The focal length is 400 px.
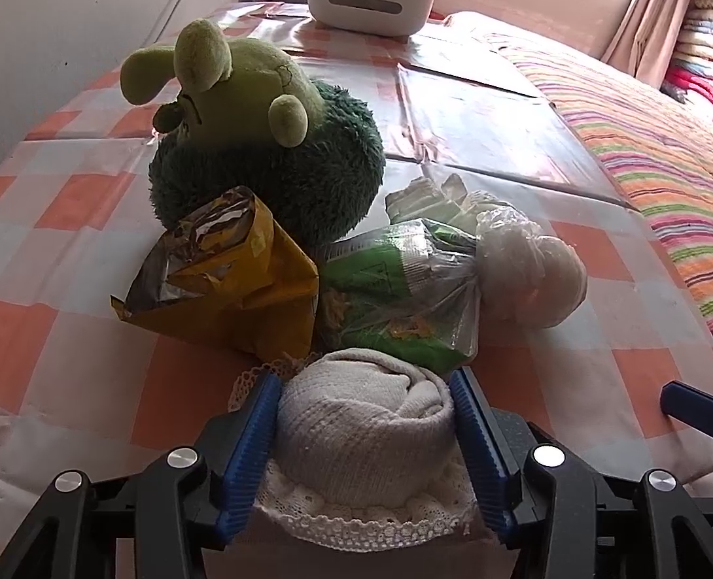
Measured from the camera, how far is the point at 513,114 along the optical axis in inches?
15.91

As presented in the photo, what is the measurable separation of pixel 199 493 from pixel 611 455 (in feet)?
0.557

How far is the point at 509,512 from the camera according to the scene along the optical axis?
6.6cm

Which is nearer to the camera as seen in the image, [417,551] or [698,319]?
[417,551]

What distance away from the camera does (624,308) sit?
213 millimetres

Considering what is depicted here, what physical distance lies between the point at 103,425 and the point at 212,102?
0.423 ft

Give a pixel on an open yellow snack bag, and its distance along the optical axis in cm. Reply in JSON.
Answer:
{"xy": [224, 279], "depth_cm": 11.3}

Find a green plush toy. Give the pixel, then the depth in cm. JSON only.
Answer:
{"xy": [263, 142], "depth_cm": 14.1}

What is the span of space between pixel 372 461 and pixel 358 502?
0.014 metres

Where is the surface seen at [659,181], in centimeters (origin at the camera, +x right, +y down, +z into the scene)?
(37.3, -13.2, 38.0)

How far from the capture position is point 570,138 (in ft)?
1.301

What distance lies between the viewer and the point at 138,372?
0.470ft

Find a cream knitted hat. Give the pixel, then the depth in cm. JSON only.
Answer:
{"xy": [354, 455], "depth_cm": 9.6}

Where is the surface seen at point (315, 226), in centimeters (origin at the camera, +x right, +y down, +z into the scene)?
(-1.7, -2.6, 16.2)

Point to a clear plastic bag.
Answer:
(400,292)

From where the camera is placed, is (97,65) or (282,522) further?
(97,65)

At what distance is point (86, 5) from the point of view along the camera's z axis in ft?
1.434

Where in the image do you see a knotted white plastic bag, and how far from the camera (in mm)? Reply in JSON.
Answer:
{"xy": [538, 272], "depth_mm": 134}

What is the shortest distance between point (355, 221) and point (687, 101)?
281.0cm

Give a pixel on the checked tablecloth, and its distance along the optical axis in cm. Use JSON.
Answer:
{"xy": [34, 325], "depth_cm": 14.5}

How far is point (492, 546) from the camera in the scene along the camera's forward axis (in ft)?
0.385

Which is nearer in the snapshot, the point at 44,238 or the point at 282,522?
the point at 282,522

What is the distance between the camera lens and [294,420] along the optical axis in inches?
4.10
